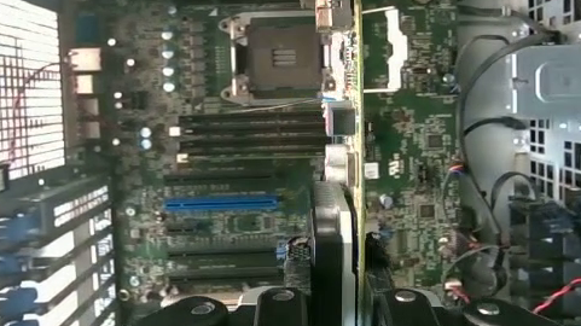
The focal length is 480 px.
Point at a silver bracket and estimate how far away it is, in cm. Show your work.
Pixel: (558, 81)
Opposite edges: (573, 44), (576, 114)
Apparent size = sqrt((576 - 573)**2 + (114 - 44)**2) = 70 px
Real size ~ 4.7 cm
Depth = focal length * real size / apparent size = 480 * 4.7 / 70 = 32.2 cm
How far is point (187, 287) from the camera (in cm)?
39.1
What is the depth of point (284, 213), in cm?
39.2
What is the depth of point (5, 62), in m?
0.28
